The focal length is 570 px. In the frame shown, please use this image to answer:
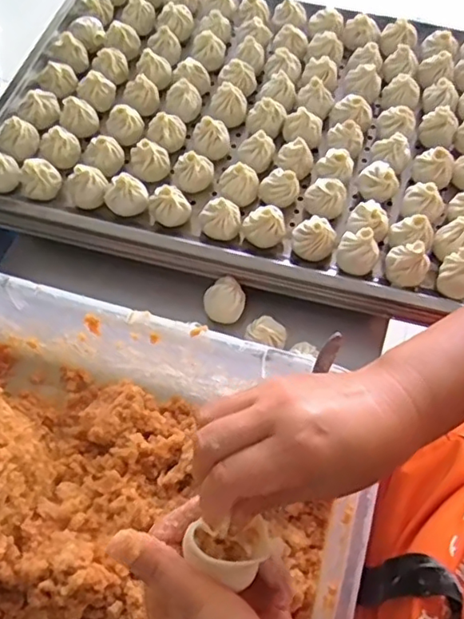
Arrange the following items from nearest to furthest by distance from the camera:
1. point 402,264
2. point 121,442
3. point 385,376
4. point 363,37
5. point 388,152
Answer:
point 385,376 → point 121,442 → point 402,264 → point 388,152 → point 363,37

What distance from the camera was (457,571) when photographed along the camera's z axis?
37.6cm

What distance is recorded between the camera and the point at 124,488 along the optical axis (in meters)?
0.429

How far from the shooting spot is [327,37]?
0.639 meters

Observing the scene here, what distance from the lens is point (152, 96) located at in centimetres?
62.0

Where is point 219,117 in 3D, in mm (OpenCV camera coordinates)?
(-14, -207, 617)

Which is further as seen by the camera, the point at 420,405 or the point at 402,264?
the point at 402,264

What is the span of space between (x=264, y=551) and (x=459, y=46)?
0.613 meters

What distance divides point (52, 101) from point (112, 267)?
190 millimetres

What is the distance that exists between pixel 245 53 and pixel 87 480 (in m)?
0.479

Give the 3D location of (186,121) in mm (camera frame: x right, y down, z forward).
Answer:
(-49, -205, 622)

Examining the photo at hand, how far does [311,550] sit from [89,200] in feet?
1.242

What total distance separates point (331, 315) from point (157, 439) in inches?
8.24

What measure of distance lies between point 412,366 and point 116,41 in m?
0.539

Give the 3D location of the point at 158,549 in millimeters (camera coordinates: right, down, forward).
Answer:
(-35, 113, 269)

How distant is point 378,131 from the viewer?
0.600m

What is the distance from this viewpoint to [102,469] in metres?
0.450

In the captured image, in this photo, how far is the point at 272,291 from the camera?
0.546 m

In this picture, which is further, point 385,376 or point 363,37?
point 363,37

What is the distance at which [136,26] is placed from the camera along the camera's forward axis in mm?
685

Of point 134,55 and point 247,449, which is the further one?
point 134,55

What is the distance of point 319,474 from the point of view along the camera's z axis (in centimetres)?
25.9

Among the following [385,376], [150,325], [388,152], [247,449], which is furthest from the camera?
[388,152]
